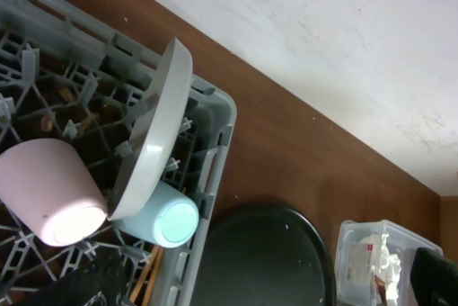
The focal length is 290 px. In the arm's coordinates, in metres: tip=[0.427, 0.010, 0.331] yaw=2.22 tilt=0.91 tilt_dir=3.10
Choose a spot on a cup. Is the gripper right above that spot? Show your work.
Cup: pixel (39, 178)
Going straight down, the gripper lands at: (93, 232)
Gap right in the picture ≈ -0.060 m
Gap up in the picture ≈ 0.049 m
Picture right, in the arm's axes = (cos(yaw), sin(yaw)) = (cos(2.22), sin(2.22)) = (-0.605, 0.797)
Picture up, in the arm's axes = (-sin(yaw), cos(yaw)) = (-0.797, -0.605)
Move = gap right × picture right + gap up × picture up = -0.060 × (-0.605, 0.797) + 0.049 × (-0.797, -0.605) = (-0.003, -0.077) m
Target = tip + move = (0.427, 0.010) + (-0.003, -0.077) = (0.424, -0.067) m
Distance to move = √((-0.003)² + (-0.077)²) = 0.077 m
Lined up (within 0.02 m)? 0.077 ≥ 0.02, so no
